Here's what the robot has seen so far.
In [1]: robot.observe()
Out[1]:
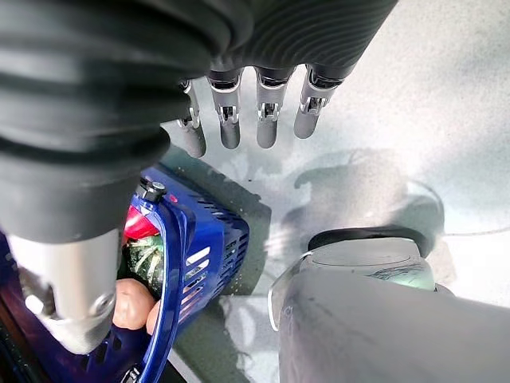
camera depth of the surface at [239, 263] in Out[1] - 50.4cm
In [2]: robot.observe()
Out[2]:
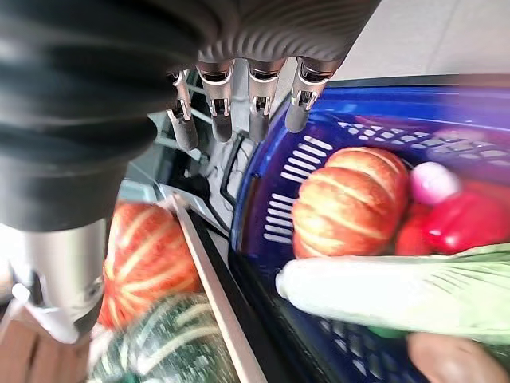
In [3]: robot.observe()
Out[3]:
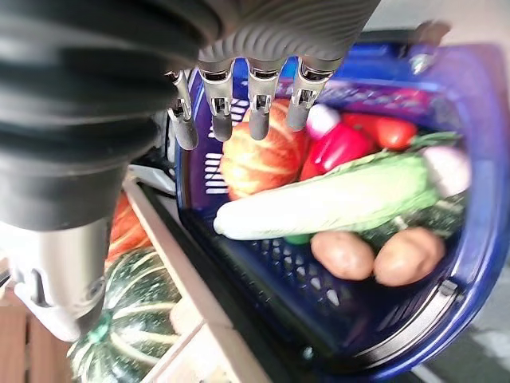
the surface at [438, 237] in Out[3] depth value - 33.8cm
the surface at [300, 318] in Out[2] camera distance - 35.2cm
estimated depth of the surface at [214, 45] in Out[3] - 7.0cm
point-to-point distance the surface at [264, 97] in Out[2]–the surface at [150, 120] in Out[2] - 10.7cm
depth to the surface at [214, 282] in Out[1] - 35.7cm
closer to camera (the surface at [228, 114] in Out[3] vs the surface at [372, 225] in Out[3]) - The surface at [228, 114] in Out[3]
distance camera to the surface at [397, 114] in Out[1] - 44.8cm
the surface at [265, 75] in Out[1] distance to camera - 12.9cm
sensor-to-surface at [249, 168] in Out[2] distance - 43.1cm
